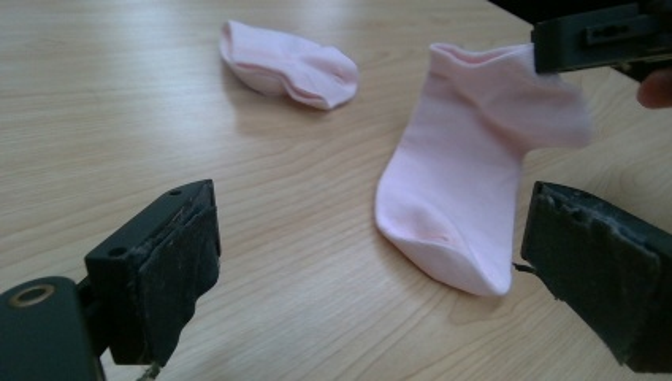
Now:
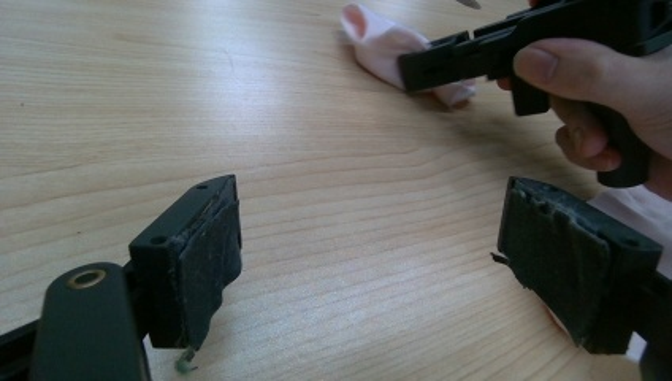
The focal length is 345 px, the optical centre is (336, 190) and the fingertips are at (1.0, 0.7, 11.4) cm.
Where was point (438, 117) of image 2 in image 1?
[307, 117]
